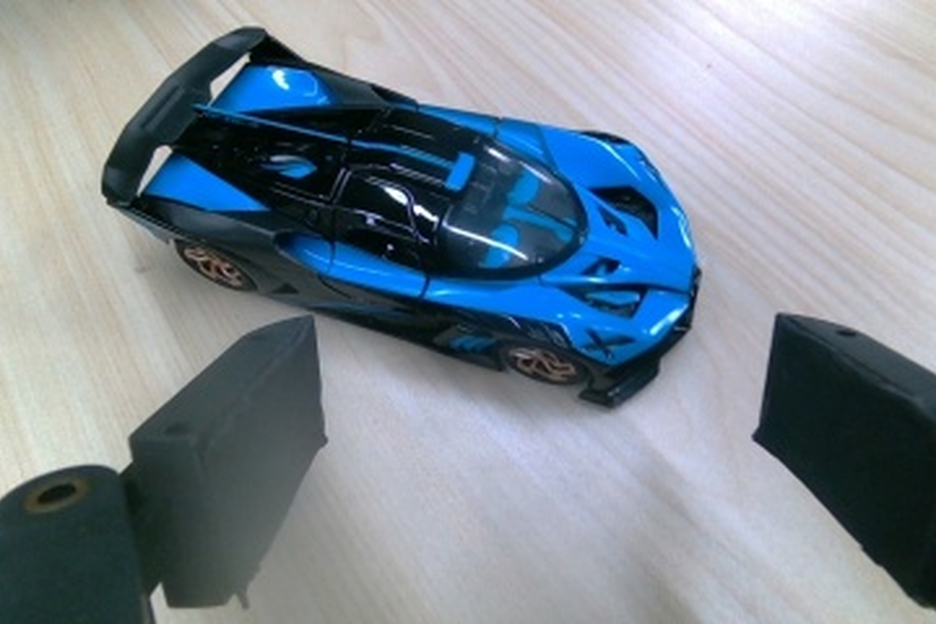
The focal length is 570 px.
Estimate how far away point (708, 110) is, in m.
0.192
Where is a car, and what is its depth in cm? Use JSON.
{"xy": [422, 222], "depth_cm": 12.9}
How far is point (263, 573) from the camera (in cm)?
12.2
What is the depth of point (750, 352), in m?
0.148
